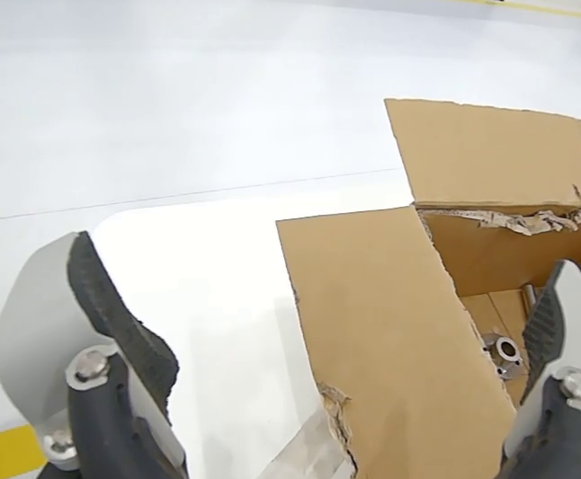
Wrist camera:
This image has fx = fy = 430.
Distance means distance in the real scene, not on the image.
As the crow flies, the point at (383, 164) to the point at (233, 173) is 0.60 metres.
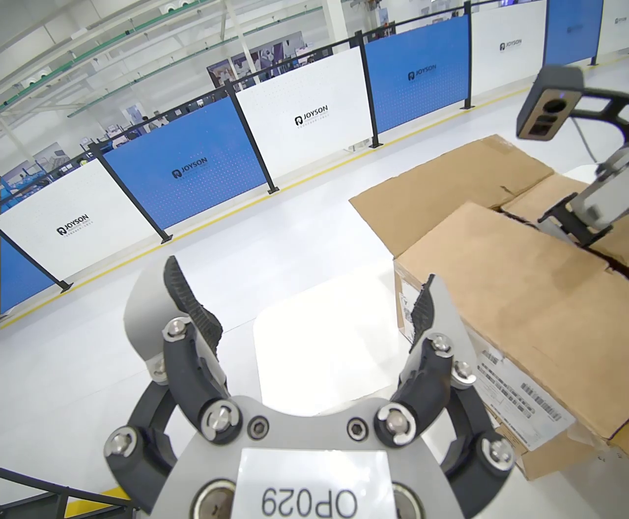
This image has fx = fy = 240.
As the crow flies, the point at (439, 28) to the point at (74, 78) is 7.07 metres.
